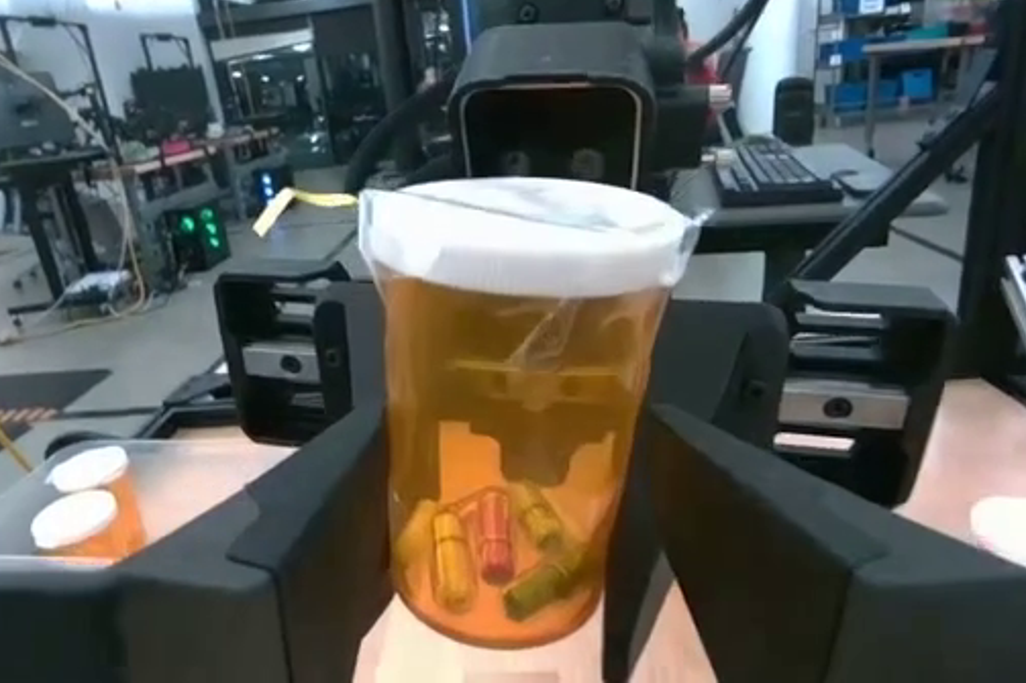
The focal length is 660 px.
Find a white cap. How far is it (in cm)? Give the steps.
Pixel: (543, 237)
Edge pixels: (360, 237), (690, 237)
Size in pixels = 690 − 360 = 330 px
Physical size ≈ 4.2 cm
Distance = focal length × physical size ÷ size in pixels = 660 × 4.2 ÷ 330 = 8.4 cm
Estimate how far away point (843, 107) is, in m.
5.035
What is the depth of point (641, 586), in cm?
10.1
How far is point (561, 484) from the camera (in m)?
0.091
